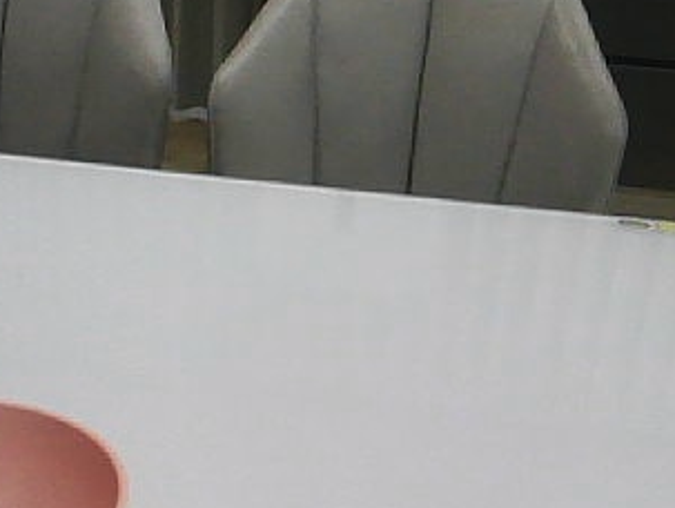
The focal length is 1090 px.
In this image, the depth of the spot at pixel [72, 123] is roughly 1.384 m.
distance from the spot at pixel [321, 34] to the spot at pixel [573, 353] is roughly 0.768 m
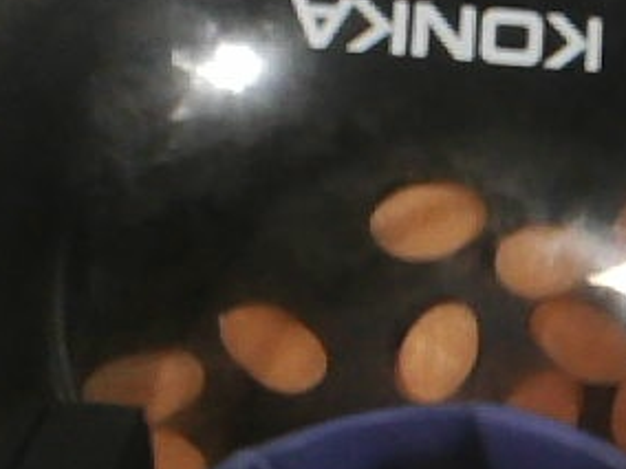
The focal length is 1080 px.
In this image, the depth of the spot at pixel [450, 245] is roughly 0.243 m.
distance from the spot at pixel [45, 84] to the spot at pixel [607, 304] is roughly 0.132 m
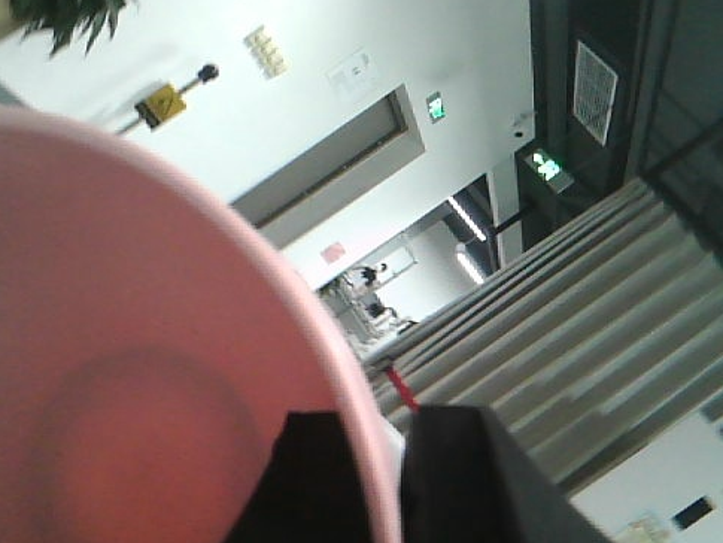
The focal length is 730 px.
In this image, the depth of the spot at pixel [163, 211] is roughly 0.126 m.
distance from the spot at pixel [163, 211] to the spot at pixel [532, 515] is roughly 0.078 m
